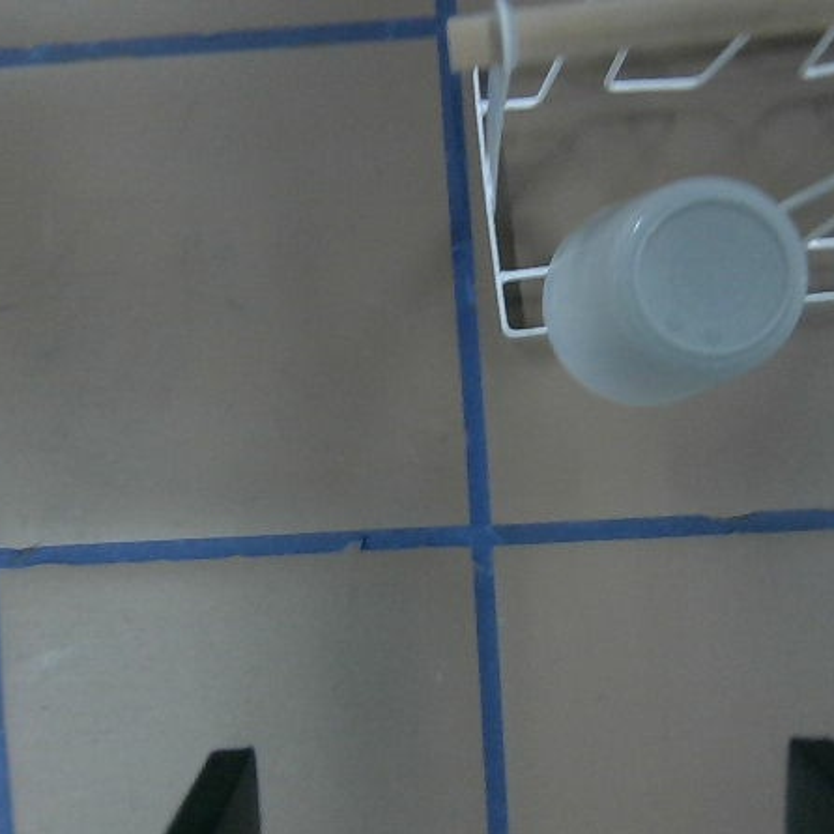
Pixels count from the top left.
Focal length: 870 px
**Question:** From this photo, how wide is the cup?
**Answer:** Roughly 0.060 metres.

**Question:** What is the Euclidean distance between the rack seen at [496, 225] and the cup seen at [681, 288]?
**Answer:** Roughly 0.169 metres.

